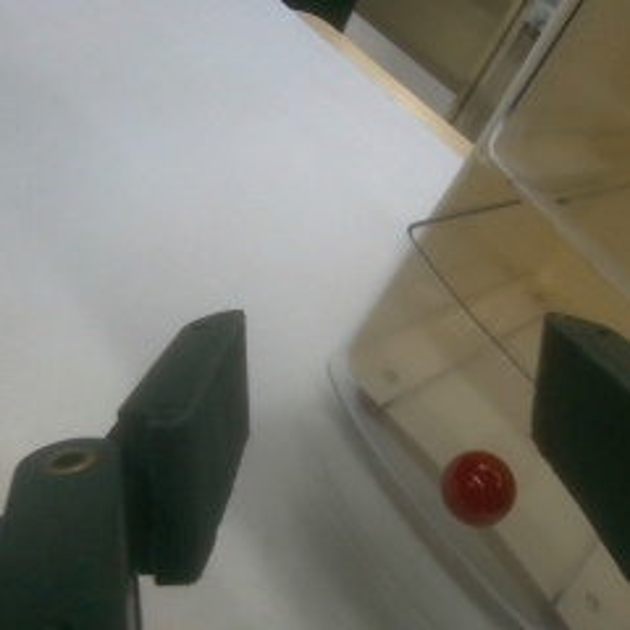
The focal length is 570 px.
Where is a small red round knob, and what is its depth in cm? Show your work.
Location: (476, 486)
Opposite edges: (479, 450), (479, 526)
Apparent size = 526 - 450 = 76 px
True size ≈ 1.8 cm
Distance = focal length * true size / apparent size = 570 * 1.8 / 76 = 13.5 cm
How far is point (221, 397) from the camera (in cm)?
8.0
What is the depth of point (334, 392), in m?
0.216
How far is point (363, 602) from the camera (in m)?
0.164
